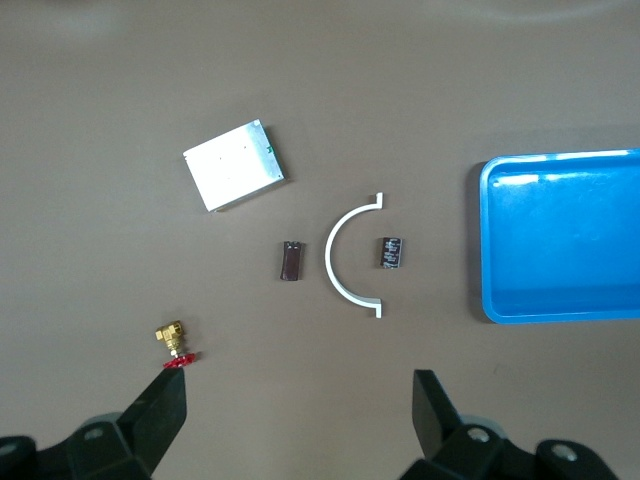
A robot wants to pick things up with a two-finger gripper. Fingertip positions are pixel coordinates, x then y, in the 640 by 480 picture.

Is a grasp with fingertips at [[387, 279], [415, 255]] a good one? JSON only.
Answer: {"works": false, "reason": "slips"}

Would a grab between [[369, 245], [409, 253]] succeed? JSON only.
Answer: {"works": true}

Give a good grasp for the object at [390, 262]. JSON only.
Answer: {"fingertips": [[374, 250], [403, 253]]}

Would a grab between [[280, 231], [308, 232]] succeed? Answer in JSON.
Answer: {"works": false, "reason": "misses"}

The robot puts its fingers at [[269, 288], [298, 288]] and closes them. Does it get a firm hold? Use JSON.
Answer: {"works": false, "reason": "misses"}

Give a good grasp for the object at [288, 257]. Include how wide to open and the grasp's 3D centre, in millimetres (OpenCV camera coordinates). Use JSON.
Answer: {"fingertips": [[278, 258], [305, 261]], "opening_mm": 45, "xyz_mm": [-51, 26, 638]}

